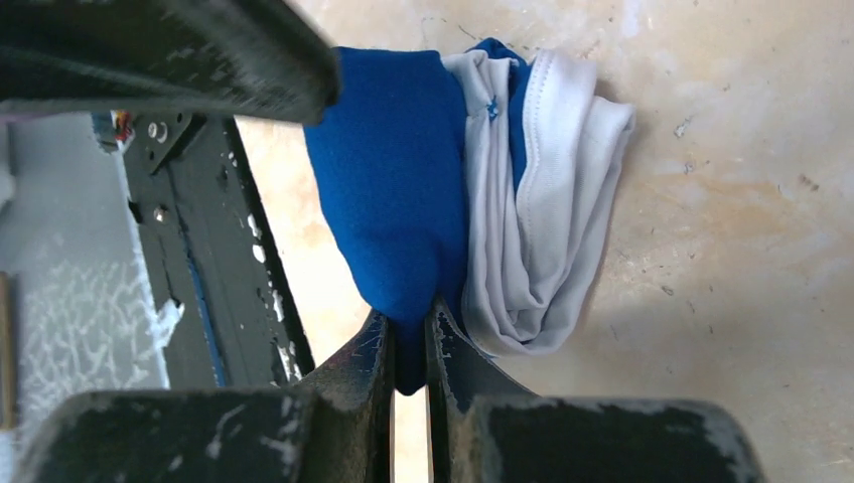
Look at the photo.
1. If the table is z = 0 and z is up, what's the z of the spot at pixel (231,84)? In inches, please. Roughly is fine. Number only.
4
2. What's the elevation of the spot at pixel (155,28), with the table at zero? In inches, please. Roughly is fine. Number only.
4
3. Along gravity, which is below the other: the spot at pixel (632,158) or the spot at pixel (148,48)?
spot at pixel (632,158)
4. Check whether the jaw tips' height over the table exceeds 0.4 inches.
yes
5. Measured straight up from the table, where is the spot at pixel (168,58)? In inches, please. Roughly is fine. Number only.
4
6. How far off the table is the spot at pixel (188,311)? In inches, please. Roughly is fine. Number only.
0
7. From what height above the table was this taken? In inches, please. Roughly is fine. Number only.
6
